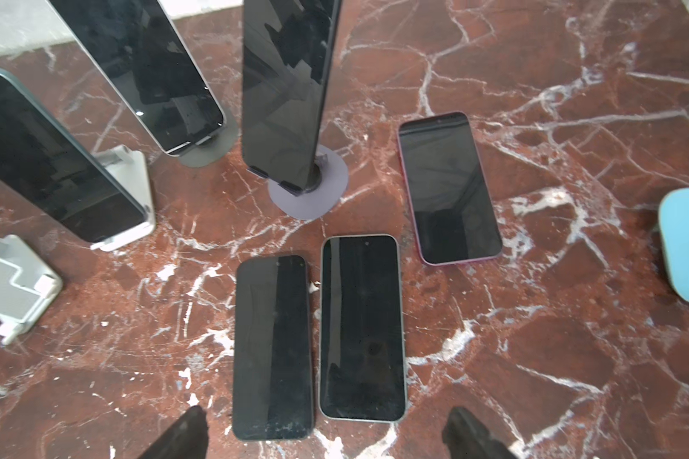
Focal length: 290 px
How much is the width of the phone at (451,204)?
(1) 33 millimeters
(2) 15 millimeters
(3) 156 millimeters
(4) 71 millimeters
4
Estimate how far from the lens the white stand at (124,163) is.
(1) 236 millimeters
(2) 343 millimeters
2
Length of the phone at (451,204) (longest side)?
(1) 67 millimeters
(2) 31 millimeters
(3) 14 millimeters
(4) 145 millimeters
4
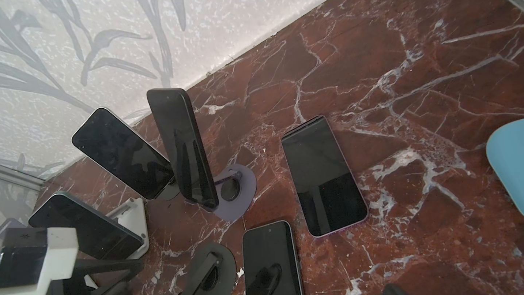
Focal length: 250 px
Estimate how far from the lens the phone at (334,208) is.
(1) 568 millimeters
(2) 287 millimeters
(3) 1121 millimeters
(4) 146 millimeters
2
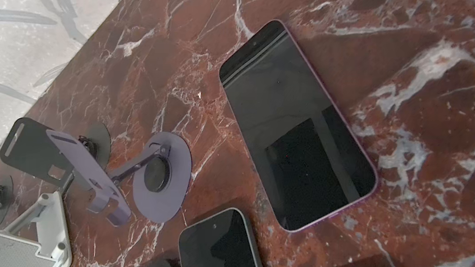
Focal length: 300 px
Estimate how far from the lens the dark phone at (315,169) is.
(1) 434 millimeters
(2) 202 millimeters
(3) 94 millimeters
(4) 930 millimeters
2
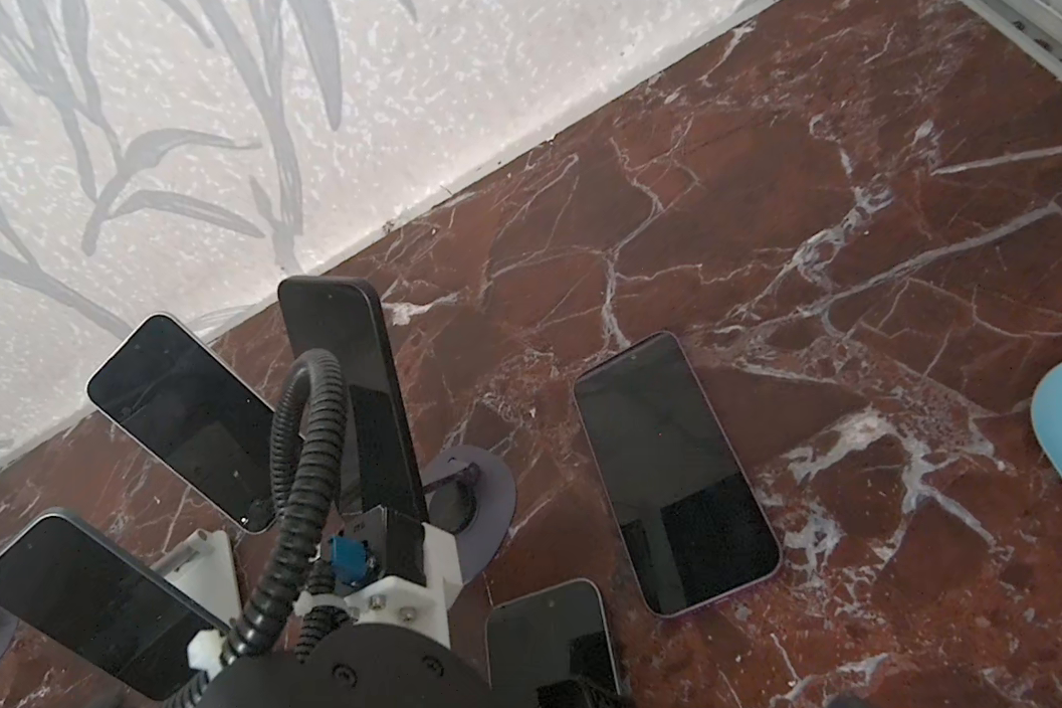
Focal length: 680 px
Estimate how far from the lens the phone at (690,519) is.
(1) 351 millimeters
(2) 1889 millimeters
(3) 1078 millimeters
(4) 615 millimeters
1
